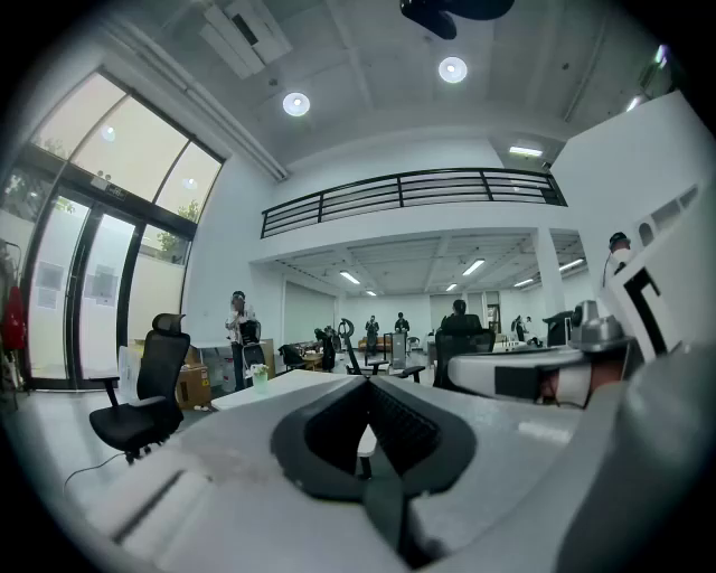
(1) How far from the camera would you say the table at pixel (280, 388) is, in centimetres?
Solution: 80.2 cm
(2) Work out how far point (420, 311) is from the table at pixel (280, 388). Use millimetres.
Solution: 5136 mm
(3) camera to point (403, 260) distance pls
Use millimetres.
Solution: 3929 mm
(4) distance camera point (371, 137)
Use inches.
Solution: 111.9 in
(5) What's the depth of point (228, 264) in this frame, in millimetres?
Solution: 2686 mm
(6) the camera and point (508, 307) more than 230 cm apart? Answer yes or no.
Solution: Yes
